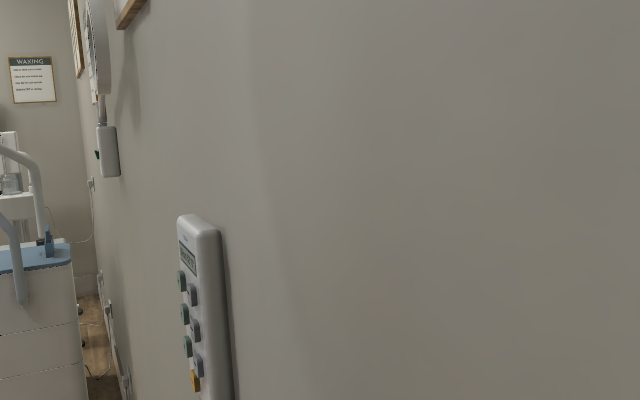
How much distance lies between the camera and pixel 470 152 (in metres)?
0.23

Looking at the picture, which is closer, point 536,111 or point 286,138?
point 536,111

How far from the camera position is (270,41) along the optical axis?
42.1 cm

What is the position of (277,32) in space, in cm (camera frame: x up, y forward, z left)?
(11.2, 40.6, 2.9)

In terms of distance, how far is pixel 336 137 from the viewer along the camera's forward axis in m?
0.34

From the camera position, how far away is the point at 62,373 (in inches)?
88.26

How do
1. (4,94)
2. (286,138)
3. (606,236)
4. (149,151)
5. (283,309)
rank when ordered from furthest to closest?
(4,94)
(149,151)
(283,309)
(286,138)
(606,236)

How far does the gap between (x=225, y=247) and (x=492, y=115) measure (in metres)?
0.44

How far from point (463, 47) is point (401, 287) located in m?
0.12

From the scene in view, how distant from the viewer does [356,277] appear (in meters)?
0.33

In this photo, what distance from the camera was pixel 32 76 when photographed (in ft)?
13.81

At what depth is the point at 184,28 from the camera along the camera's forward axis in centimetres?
68.1

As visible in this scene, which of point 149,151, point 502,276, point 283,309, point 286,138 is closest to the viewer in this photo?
point 502,276

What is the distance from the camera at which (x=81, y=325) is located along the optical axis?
390.1cm

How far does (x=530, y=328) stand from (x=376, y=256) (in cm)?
11.1

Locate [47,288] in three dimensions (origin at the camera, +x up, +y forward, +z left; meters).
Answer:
(-0.320, 2.185, 0.985)

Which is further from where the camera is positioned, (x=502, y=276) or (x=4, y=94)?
(x=4, y=94)

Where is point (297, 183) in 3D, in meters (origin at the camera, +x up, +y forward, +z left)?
(0.011, 0.403, 0.015)

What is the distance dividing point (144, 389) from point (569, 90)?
5.915ft

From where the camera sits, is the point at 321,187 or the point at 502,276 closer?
the point at 502,276

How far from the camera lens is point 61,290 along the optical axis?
7.235 feet

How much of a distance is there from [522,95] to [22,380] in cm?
239.7
